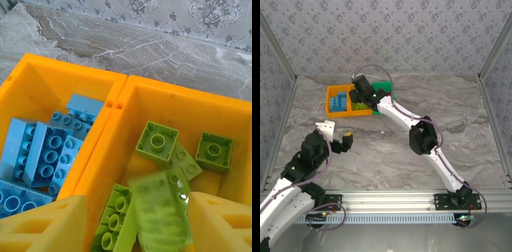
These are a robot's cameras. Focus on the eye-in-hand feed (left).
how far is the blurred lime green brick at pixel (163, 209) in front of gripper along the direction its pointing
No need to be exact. 6 cm.
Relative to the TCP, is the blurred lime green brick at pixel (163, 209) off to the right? Yep.
